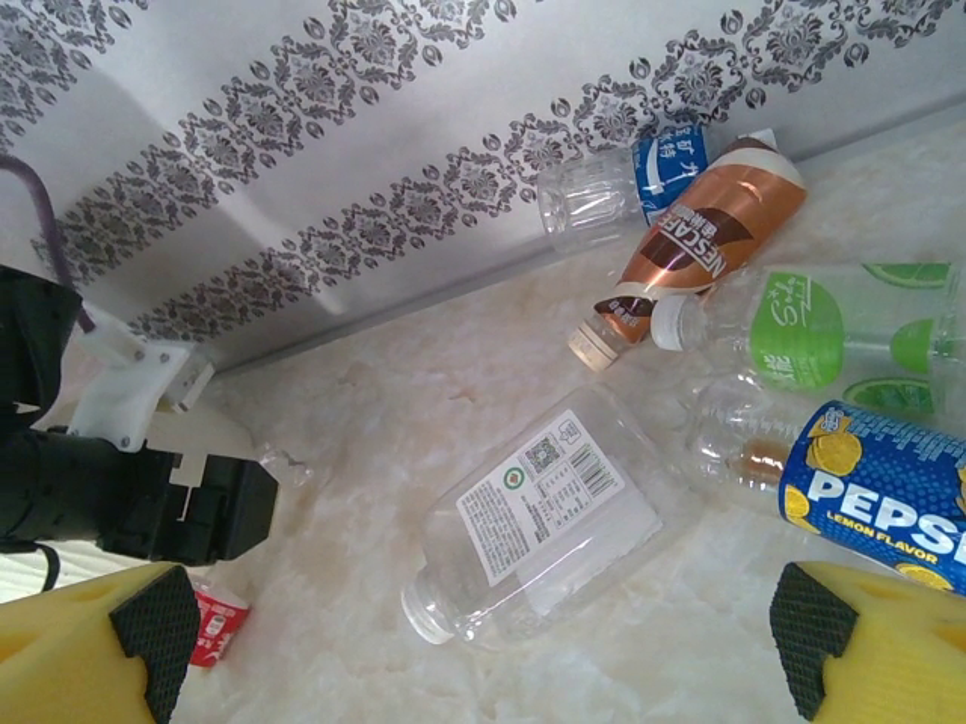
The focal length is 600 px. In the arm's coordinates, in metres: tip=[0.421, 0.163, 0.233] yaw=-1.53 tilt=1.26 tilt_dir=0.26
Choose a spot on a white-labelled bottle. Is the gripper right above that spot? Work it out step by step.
White-labelled bottle: at (575, 504)
Spot straight below the gripper: below the picture
Gap right in the picture ≈ -0.057 m
Gap up in the picture ≈ 0.111 m
Picture right, in the arm's axes = (cos(yaw), sin(yaw)) = (cos(-1.53), sin(-1.53)) = (0.041, -0.999)
Picture up, in the arm's axes = (-sin(yaw), cos(yaw)) = (0.999, 0.041)
Move = gap right · picture right + gap up · picture up = -0.057 · (0.041, -0.999) + 0.111 · (0.999, 0.041) = (0.109, 0.061) m
Goal = tip + move = (0.421, 0.163) + (0.109, 0.061) = (0.530, 0.224) m
Length of the move = √(0.109² + 0.061²) = 0.125 m
Lined up (within 0.02 m)? 0.125 ≥ 0.02, so no
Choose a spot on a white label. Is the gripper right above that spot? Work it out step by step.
White label: at (559, 475)
Spot straight below the gripper: below the picture
Gap right in the picture ≈ -0.064 m
Gap up in the picture ≈ 0.131 m
Picture right, in the arm's axes = (cos(yaw), sin(yaw)) = (cos(-1.53), sin(-1.53)) = (0.041, -0.999)
Picture up, in the arm's axes = (-sin(yaw), cos(yaw)) = (0.999, 0.041)
Move = gap right · picture right + gap up · picture up = -0.064 · (0.041, -0.999) + 0.131 · (0.999, 0.041) = (0.128, 0.069) m
Goal = tip + move = (0.421, 0.163) + (0.128, 0.069) = (0.549, 0.232) m
Length of the move = √(0.128² + 0.069²) = 0.145 m
Lined up (within 0.02 m)? 0.145 ≥ 0.02, so no
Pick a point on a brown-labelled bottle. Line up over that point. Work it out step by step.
Brown-labelled bottle: at (749, 192)
Spot straight below the gripper: below the picture
Gap right in the picture ≈ 0.078 m
Gap up in the picture ≈ 0.264 m
Picture right, in the arm's axes = (cos(yaw), sin(yaw)) = (cos(-1.53), sin(-1.53)) = (0.041, -0.999)
Picture up, in the arm's axes = (-sin(yaw), cos(yaw)) = (0.999, 0.041)
Move = gap right · picture right + gap up · picture up = 0.078 · (0.041, -0.999) + 0.264 · (0.999, 0.041) = (0.267, -0.067) m
Goal = tip + move = (0.421, 0.163) + (0.267, -0.067) = (0.688, 0.096) m
Length of the move = √(0.267² + (-0.067)²) = 0.275 m
Lined up before moving (within 0.02 m)? 0.275 ≥ 0.02, so no
